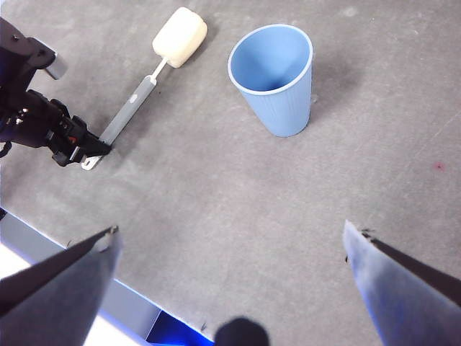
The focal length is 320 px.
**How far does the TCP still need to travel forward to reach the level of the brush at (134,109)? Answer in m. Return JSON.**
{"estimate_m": 0.379}

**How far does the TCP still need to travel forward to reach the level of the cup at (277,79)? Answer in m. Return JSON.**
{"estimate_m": 0.291}

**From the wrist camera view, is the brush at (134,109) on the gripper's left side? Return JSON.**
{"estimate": true}

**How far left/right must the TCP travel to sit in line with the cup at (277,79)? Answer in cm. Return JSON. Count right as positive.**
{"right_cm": 5.1}

